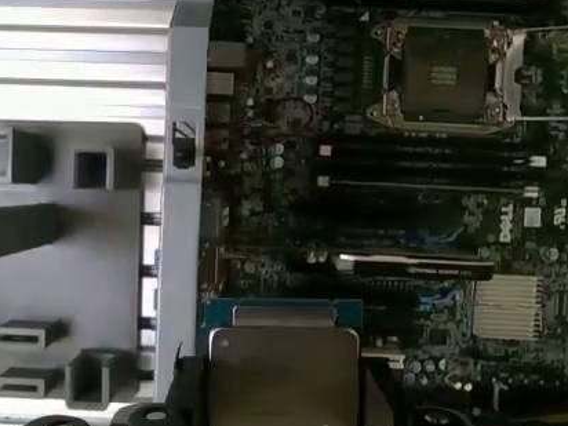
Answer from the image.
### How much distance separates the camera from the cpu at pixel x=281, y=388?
Roughly 6.1 in.

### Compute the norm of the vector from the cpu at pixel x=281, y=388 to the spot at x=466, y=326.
Roughly 10.8 in.

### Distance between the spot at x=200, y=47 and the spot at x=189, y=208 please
Roughly 2.7 in.

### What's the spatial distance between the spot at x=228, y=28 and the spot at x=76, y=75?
Roughly 4.8 in.

